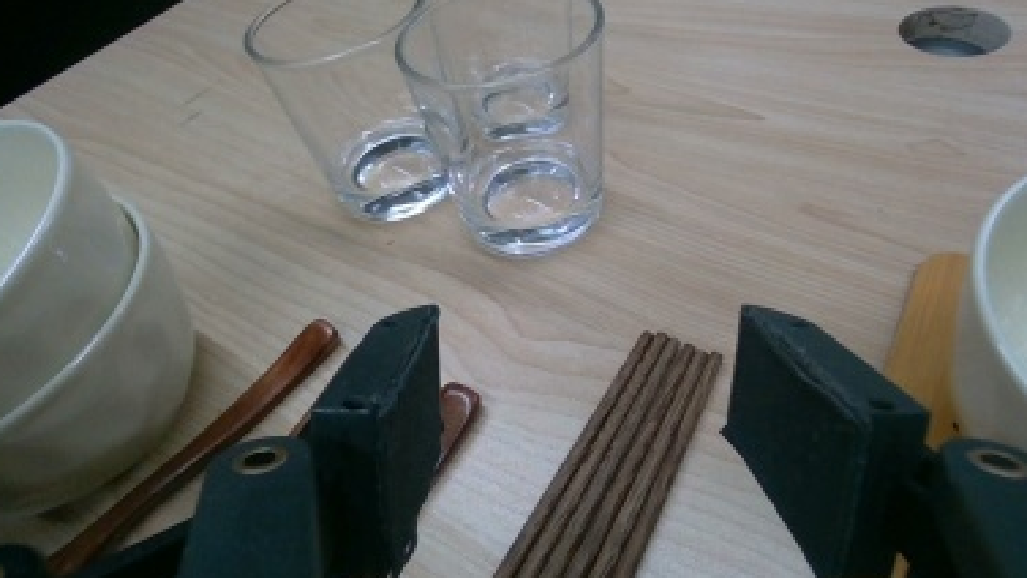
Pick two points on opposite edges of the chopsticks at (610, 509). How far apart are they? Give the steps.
Actual span ≈ 3.2 cm
Edges: (556, 476), (649, 533)
Span in the image = sqrt((649 - 556)^2 + (533 - 476)^2) = 109 px
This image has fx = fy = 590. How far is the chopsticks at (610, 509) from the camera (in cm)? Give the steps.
Distance = focal length * actual span / span in the image = 590 * 3.2 / 109 = 17.3 cm
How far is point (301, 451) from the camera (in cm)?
6.8
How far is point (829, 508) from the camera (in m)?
0.075
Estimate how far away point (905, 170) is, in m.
0.248
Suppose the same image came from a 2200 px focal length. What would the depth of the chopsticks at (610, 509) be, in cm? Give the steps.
Distance = focal length * actual span / span in the image = 2200 * 3.2 / 109 = 64.6 cm
